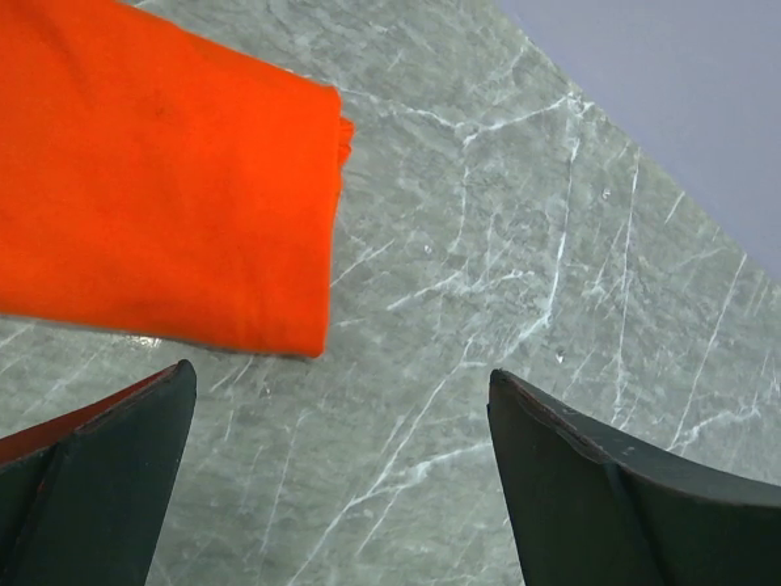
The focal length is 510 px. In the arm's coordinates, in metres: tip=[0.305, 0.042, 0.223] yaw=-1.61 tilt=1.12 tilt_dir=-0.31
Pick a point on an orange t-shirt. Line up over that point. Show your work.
Orange t-shirt: pixel (142, 176)
Going straight down, the gripper lands at: (194, 392)
Offset right in the image ≈ -0.045 m
Offset up in the image ≈ 0.125 m
Image right, in the arm's axes = (cos(yaw), sin(yaw)) = (cos(-1.61), sin(-1.61)) = (-0.039, -0.999)
Image up, in the arm's axes = (-sin(yaw), cos(yaw)) = (0.999, -0.039)
Move = offset right * image right + offset up * image up = -0.045 * (-0.039, -0.999) + 0.125 * (0.999, -0.039) = (0.127, 0.040) m
Goal = tip + move = (0.305, 0.042) + (0.127, 0.040) = (0.432, 0.082) m
Length of the move = sqrt(0.127^2 + 0.040^2) = 0.133 m
Lined up before moving (within 0.02 m)? 0.133 >= 0.02, so no
